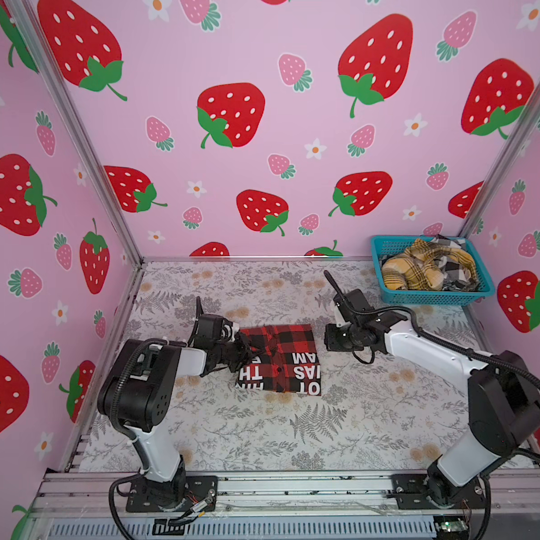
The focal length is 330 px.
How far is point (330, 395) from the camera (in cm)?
90.6
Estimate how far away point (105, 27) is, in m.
0.731
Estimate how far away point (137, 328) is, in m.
1.044
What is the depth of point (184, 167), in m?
0.994
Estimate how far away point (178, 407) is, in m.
0.886
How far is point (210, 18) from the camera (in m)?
0.727
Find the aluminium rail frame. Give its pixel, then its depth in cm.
(353, 505), 74.2 cm
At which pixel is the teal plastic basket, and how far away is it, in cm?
(410, 267), 106.1 cm
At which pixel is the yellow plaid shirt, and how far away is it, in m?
(423, 267), 1.076 m
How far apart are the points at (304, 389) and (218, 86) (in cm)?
82.0
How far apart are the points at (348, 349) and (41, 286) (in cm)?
74.2
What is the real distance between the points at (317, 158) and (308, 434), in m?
0.775
